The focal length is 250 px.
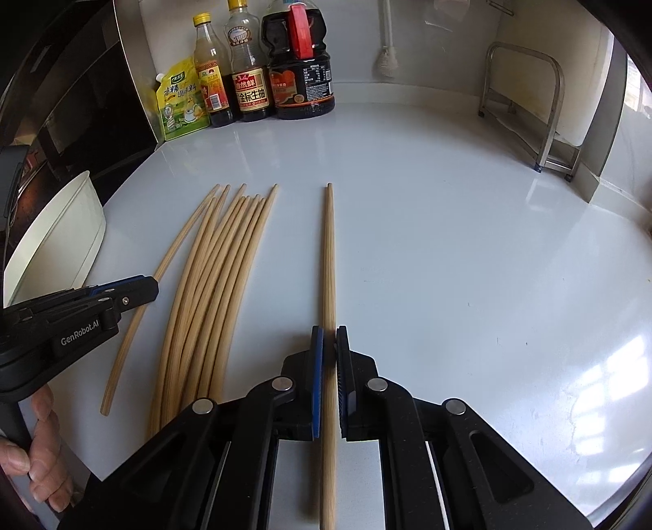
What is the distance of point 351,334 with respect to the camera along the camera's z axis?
13.3 centimetres

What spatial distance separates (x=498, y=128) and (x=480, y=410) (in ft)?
1.497

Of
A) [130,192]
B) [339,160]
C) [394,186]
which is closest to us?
[394,186]

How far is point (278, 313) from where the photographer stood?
0.145 metres

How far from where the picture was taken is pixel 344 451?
0.098 meters

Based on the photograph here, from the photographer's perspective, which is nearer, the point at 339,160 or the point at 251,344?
the point at 251,344

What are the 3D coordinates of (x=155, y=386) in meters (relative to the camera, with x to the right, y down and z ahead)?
(-0.105, 0.066, 0.116)

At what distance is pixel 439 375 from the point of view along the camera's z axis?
0.114 metres

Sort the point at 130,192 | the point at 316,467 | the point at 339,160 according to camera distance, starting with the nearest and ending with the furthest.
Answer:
1. the point at 316,467
2. the point at 339,160
3. the point at 130,192

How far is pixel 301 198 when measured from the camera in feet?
0.680

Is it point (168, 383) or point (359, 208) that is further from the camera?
point (359, 208)

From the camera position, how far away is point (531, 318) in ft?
0.402

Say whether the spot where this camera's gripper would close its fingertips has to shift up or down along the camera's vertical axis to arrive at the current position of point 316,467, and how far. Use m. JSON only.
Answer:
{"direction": "down", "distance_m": 0.052}

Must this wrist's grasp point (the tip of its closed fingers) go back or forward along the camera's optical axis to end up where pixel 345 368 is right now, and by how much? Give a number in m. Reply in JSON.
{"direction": "back", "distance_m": 0.045}

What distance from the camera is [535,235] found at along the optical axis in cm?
16.2

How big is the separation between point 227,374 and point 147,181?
350 mm

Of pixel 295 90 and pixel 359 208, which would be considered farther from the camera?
pixel 295 90

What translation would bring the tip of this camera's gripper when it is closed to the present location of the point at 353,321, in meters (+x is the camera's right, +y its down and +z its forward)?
(0.014, -0.013, 0.009)

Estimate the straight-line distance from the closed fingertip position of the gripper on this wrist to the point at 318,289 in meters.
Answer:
0.038

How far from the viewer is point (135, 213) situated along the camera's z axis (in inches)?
9.52

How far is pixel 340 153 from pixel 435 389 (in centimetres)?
24.4

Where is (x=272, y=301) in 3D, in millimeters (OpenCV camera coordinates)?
(-34, 14, 150)

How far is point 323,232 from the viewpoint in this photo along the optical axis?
0.180 m

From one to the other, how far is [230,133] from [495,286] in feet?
1.403

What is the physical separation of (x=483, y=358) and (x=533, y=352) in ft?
0.130

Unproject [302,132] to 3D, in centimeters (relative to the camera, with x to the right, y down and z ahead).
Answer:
(-3.4, -20.1, 30.3)

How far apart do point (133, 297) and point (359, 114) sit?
0.384 metres
